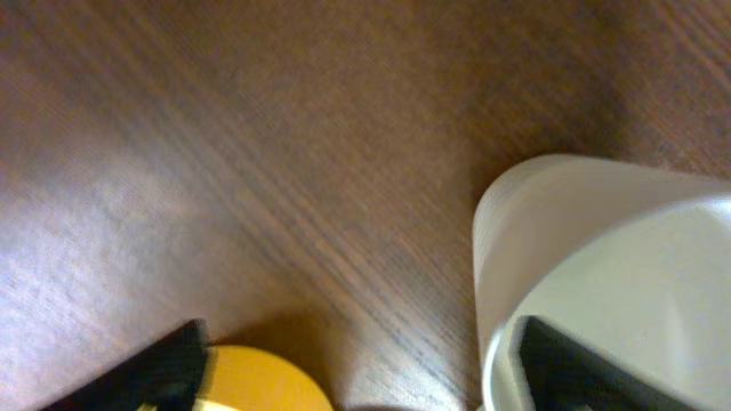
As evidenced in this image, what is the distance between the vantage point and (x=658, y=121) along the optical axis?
132 mm

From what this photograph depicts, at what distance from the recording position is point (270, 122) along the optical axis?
150 millimetres

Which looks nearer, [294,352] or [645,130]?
[645,130]

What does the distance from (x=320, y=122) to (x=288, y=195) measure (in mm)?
34

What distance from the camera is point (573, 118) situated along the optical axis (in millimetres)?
135

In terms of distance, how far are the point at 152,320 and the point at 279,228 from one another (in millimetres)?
91

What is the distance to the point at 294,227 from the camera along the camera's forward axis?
0.536 ft

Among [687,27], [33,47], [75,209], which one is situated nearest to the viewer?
[687,27]

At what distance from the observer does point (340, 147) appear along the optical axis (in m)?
0.15

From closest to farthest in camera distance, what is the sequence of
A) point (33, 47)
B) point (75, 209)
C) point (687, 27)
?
point (687, 27) < point (33, 47) < point (75, 209)

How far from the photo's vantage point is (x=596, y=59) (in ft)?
0.42

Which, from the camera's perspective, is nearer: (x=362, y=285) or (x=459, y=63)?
(x=459, y=63)

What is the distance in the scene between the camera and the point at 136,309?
18.9cm

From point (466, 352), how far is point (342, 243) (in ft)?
0.26

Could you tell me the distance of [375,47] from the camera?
0.14m

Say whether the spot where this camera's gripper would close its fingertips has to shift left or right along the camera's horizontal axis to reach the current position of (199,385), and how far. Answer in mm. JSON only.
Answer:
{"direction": "left", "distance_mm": 41}

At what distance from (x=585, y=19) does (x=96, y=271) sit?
0.784 feet

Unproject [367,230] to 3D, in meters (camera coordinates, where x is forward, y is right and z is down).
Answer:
(0.159, 0.000, 0.010)

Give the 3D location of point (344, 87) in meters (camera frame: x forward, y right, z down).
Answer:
(0.142, -0.008, -0.046)

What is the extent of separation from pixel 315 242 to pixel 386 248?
31 millimetres

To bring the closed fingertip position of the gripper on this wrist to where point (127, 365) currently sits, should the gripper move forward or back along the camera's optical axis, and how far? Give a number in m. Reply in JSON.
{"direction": "back", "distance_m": 0.027}

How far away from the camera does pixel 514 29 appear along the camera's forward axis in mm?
129

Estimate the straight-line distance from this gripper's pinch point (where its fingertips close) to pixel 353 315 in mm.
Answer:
80

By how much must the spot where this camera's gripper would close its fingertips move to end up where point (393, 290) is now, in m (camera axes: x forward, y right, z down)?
(0.072, 0.013, 0.004)

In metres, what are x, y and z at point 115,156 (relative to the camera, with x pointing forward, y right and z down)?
(0.164, -0.111, -0.022)

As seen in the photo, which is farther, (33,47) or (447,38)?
(33,47)

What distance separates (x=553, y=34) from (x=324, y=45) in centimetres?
8.1
